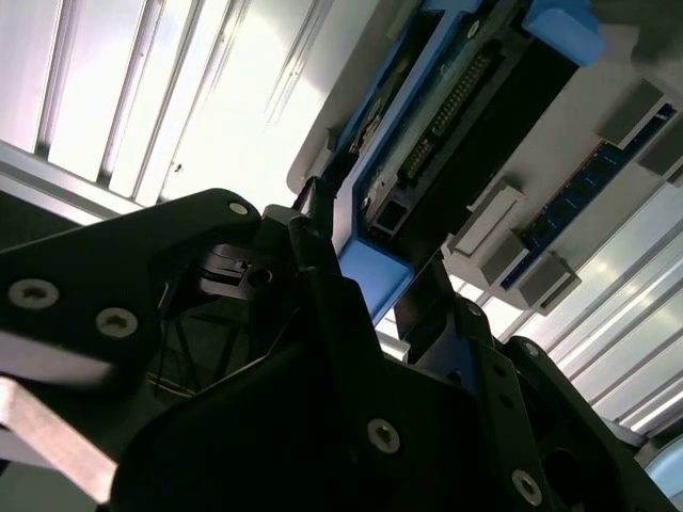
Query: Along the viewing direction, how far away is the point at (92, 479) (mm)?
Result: It's about 57 mm away.
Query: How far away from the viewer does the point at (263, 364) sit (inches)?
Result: Estimated at 3.0 in.
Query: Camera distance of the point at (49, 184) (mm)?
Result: It's roughly 281 mm from the lens.
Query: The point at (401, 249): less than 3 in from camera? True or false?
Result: False.
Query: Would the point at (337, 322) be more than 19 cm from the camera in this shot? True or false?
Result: False.
